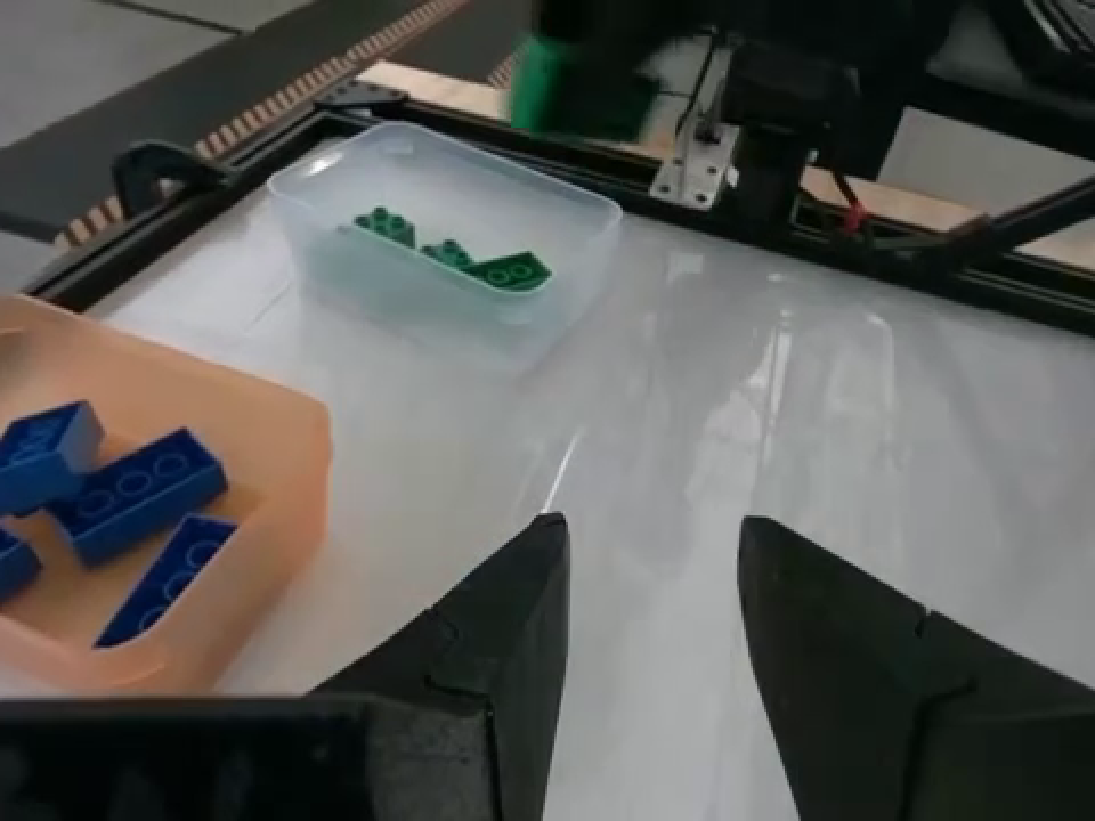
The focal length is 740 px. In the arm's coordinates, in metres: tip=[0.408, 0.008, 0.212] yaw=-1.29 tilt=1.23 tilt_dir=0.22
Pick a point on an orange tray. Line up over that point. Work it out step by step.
Orange tray: at (3, 356)
Going straight down, the gripper lands: below the picture
Error right in the picture ≈ -0.266 m
Error up in the picture ≈ 0.211 m
Picture right, in the arm's axes = (cos(yaw), sin(yaw)) = (cos(-1.29), sin(-1.29)) = (0.277, -0.961)
Picture up, in the arm's axes = (-sin(yaw), cos(yaw)) = (0.961, 0.277)
Move = error right × picture right + error up × picture up = -0.266 × (0.277, -0.961) + 0.211 × (0.961, 0.277) = (0.129, 0.314) m
New position = tip + move = (0.408, 0.008) + (0.129, 0.314) = (0.537, 0.322) m
Distance to move = √(0.129² + 0.314²) = 0.339 m
Lined up before moving (within 0.02 m)? 0.339 ≥ 0.02, so no
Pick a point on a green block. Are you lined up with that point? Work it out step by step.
Green block: at (516, 272)
Going straight down, the gripper lands: below the picture
Error right in the picture ≈ -0.035 m
Error up in the picture ≈ 0.349 m
Picture right, in the arm's axes = (cos(yaw), sin(yaw)) = (cos(-1.29), sin(-1.29)) = (0.277, -0.961)
Picture up, in the arm's axes = (-sin(yaw), cos(yaw)) = (0.961, 0.277)
Move = error right × picture right + error up × picture up = -0.035 × (0.277, -0.961) + 0.349 × (0.961, 0.277) = (0.326, 0.130) m
New position = tip + move = (0.408, 0.008) + (0.326, 0.130) = (0.734, 0.138) m
Distance to move = √(0.326² + 0.130²) = 0.351 m
Lined up (within 0.02 m)? 0.351 ≥ 0.02, so no
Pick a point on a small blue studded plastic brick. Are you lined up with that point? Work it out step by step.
Small blue studded plastic brick: at (44, 454)
Going straight down, the gripper lands: below the picture
Error right in the picture ≈ -0.211 m
Error up in the picture ≈ 0.146 m
Picture right, in the arm's axes = (cos(yaw), sin(yaw)) = (cos(-1.29), sin(-1.29)) = (0.277, -0.961)
Picture up, in the arm's axes = (-sin(yaw), cos(yaw)) = (0.961, 0.277)
Move = error right × picture right + error up × picture up = -0.211 × (0.277, -0.961) + 0.146 × (0.961, 0.277) = (0.082, 0.243) m
New position = tip + move = (0.408, 0.008) + (0.082, 0.243) = (0.490, 0.251) m
Distance to move = √(0.082² + 0.243²) = 0.256 m
Lined up (within 0.02 m)? 0.256 ≥ 0.02, so no
